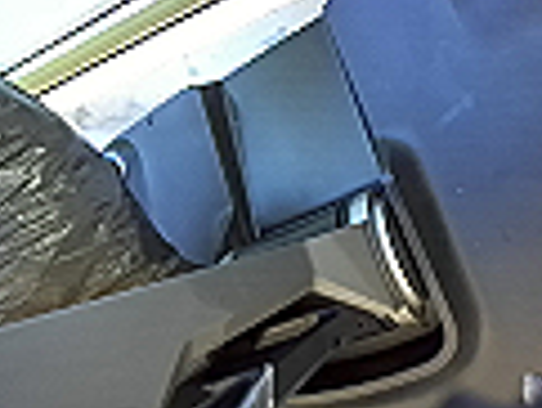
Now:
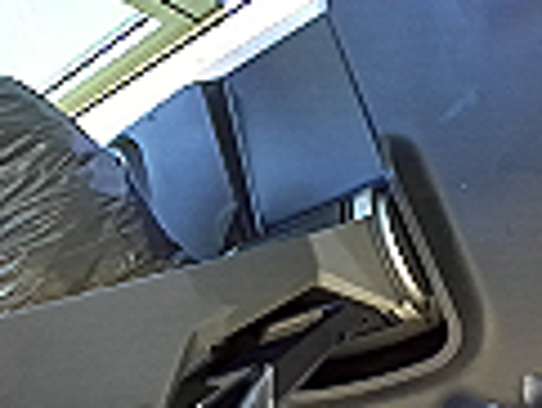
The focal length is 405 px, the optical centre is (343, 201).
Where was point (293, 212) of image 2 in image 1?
[289, 217]
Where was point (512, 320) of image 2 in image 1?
[508, 325]
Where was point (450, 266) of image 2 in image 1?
[445, 269]
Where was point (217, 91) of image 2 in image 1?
[214, 97]
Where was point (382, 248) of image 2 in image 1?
[378, 252]
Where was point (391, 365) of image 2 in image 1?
[387, 370]
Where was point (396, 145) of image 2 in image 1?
[392, 149]
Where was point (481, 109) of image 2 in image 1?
[477, 114]
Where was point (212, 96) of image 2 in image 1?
[210, 102]
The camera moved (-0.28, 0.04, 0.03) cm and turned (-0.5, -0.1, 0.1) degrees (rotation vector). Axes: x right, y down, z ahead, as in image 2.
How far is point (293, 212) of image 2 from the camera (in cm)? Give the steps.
Match in image 1: (289, 217)
Lens distortion: small
With the camera's turn undone = (289, 217) rotated by (0.5, 0.1, -0.1) degrees = (290, 214)
Shift in x = 290 - 293 = -3 px, too small to triangulate
Depth by eye ≈ 49.4 cm
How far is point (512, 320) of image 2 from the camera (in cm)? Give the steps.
Match in image 1: (508, 325)
Lens distortion: small
With the camera's turn undone = (508, 325) rotated by (0.5, 0.1, -0.1) degrees = (509, 321)
Shift in x = 509 - 512 = -3 px, too small to triangulate
Depth by eye ≈ 35.0 cm
